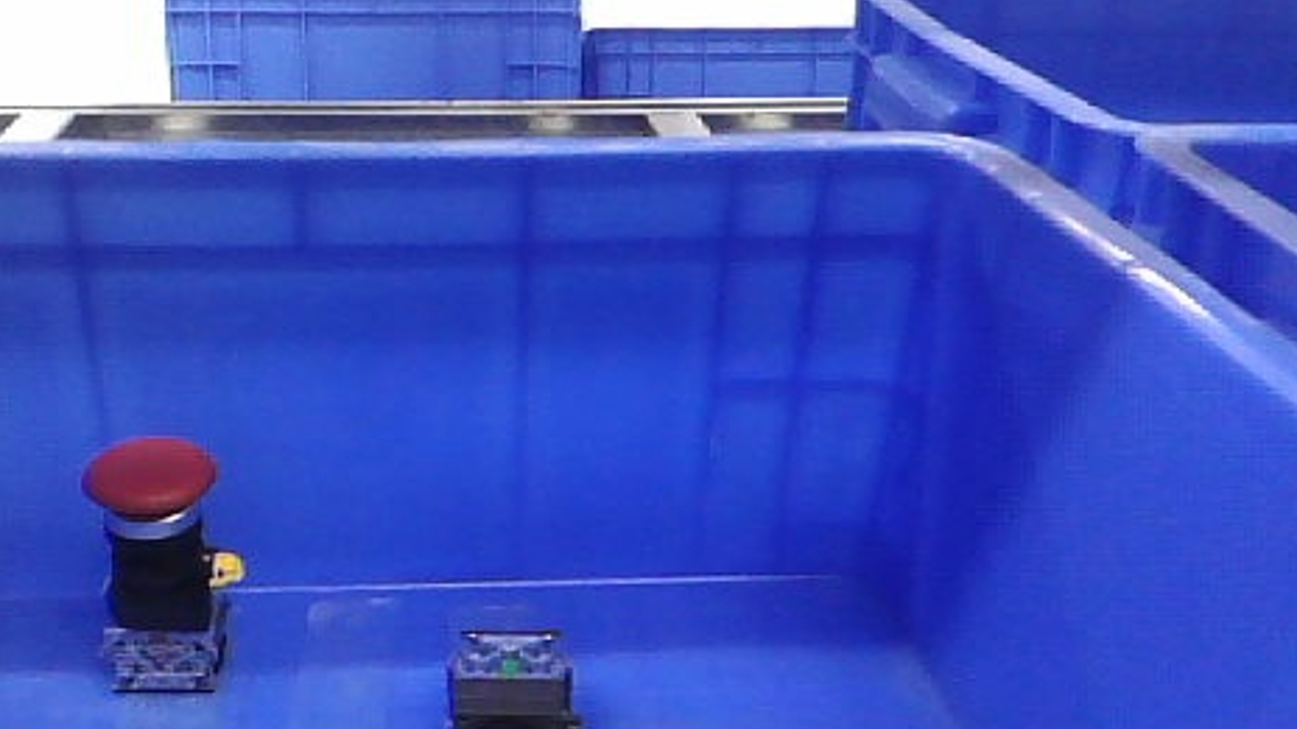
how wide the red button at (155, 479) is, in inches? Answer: Around 1.5 inches.
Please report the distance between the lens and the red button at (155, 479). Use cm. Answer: Around 39.6 centimeters.
